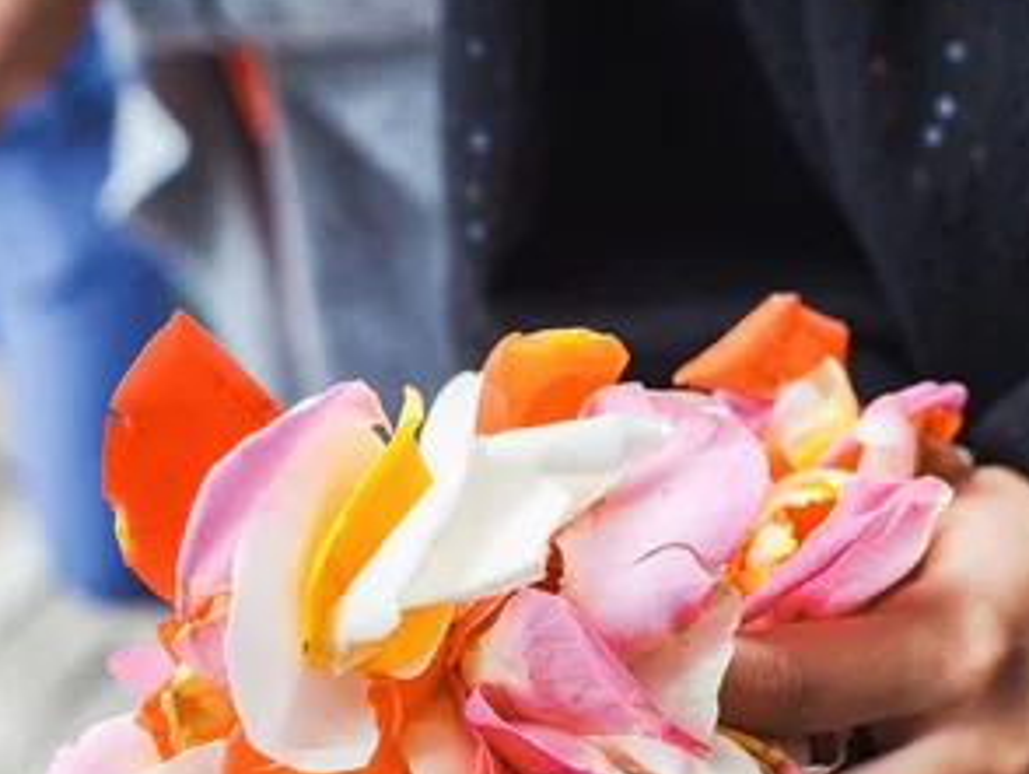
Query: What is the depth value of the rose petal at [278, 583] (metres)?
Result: 0.418 m
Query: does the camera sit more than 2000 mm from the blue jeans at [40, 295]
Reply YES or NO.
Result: NO
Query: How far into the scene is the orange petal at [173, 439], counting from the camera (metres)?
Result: 0.437 m
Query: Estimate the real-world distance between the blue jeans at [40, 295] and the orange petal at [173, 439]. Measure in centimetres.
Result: 74.4 cm
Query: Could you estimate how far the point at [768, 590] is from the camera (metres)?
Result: 0.469 m
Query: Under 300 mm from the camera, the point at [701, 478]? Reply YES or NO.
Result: NO
